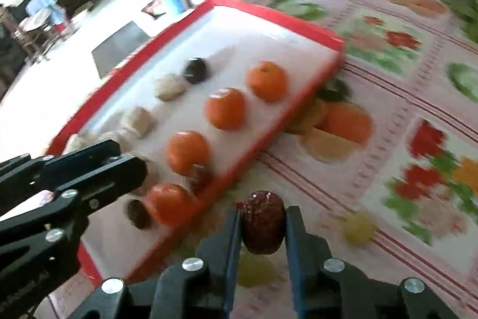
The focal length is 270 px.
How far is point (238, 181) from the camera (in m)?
0.202
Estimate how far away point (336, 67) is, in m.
0.223
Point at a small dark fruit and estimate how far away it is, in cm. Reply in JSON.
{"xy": [262, 210], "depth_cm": 11.4}
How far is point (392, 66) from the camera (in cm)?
22.6
